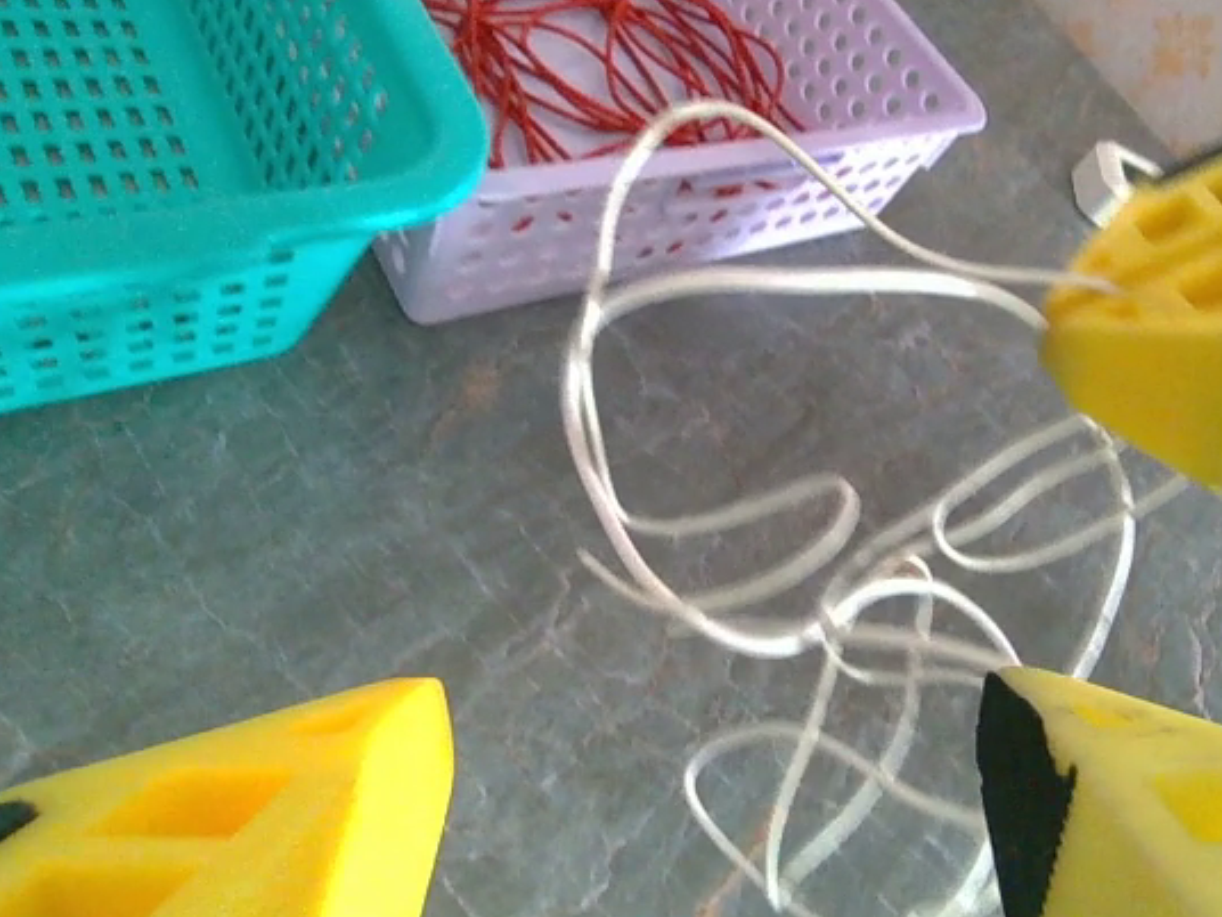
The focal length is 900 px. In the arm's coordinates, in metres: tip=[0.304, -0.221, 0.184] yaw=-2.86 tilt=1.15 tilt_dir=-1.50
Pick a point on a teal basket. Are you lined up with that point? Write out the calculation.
Teal basket: pixel (224, 94)
Going straight down, the gripper lands at: (428, 914)
Error right in the picture ≈ -0.118 m
Error up in the picture ≈ 0.242 m
Picture right, in the arm's axes = (cos(yaw), sin(yaw)) = (cos(-2.86), sin(-2.86)) = (-0.961, -0.278)
Picture up, in the arm's axes = (-sin(yaw), cos(yaw)) = (0.278, -0.961)
Move = error right × picture right + error up × picture up = -0.118 × (-0.961, -0.278) + 0.242 × (0.278, -0.961) = (0.181, -0.200) m
Target = tip + move = (0.304, -0.221) + (0.181, -0.200) = (0.485, -0.421) m
Length of the move = √(0.181² + (-0.200)²) = 0.270 m
Lined up (within 0.02 m)? 0.270 ≥ 0.02, so no
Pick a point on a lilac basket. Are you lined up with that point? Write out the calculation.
Lilac basket: pixel (878, 101)
Going straight down, the gripper lands at: (428, 914)
Error right in the picture ≈ 0.138 m
Error up in the picture ≈ 0.331 m
Picture right, in the arm's axes = (cos(yaw), sin(yaw)) = (cos(-2.86), sin(-2.86)) = (-0.961, -0.278)
Picture up, in the arm's axes = (-sin(yaw), cos(yaw)) = (0.278, -0.961)
Move = error right × picture right + error up × picture up = 0.138 × (-0.961, -0.278) + 0.331 × (0.278, -0.961) = (-0.041, -0.356) m
Target = tip + move = (0.304, -0.221) + (-0.041, -0.356) = (0.263, -0.577) m
Length of the move = √((-0.041)² + (-0.356)²) = 0.358 m
Lined up (within 0.02 m)? 0.358 ≥ 0.02, so no
